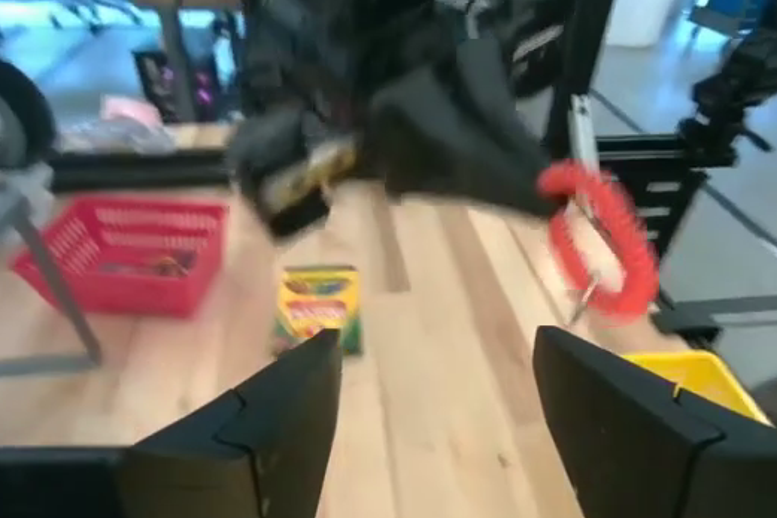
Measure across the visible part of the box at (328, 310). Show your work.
True size ≈ 7.1 cm
Edge pixels: (278, 310), (358, 310)
Apparent size = 358 − 278 = 80 px
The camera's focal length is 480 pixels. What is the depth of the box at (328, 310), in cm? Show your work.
Distance = focal length × true size ÷ apparent size = 480 × 7.1 ÷ 80 = 42.6 cm
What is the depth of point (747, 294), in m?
1.770
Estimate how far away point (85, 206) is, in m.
0.470
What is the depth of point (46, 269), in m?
0.323
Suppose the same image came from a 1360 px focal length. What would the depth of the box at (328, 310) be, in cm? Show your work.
Distance = focal length × true size ÷ apparent size = 1360 × 7.1 ÷ 80 = 120.7 cm
